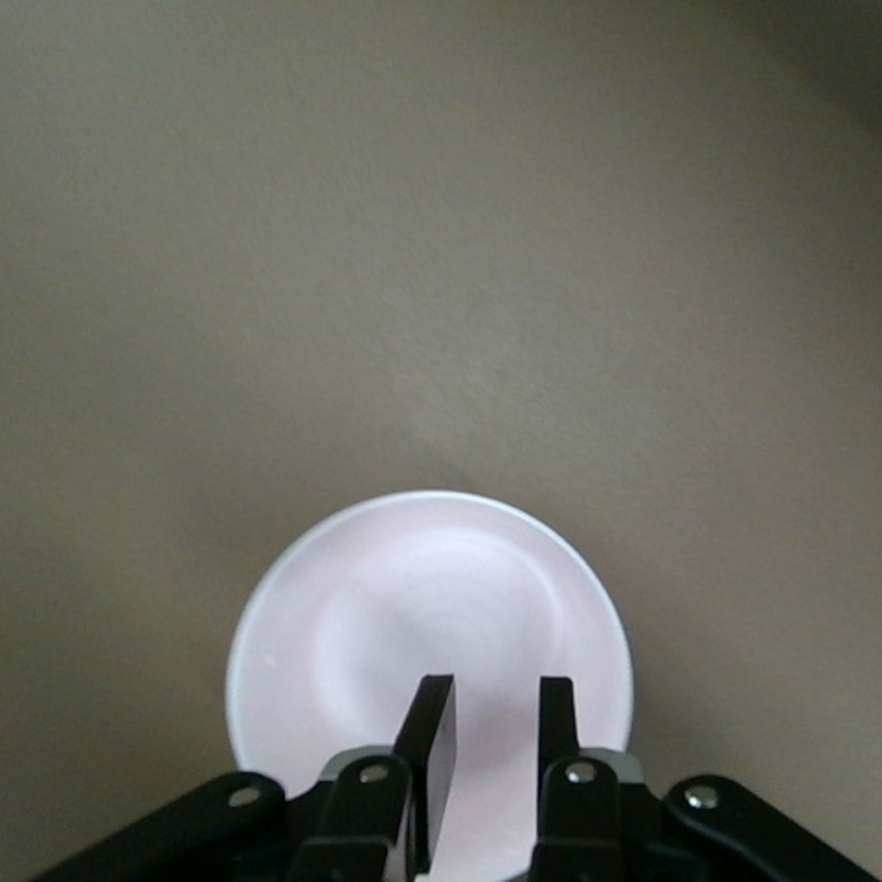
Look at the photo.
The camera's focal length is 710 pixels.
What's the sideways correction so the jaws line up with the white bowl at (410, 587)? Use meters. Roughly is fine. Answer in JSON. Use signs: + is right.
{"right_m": -0.03}
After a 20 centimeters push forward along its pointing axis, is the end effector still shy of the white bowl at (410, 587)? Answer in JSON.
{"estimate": false}
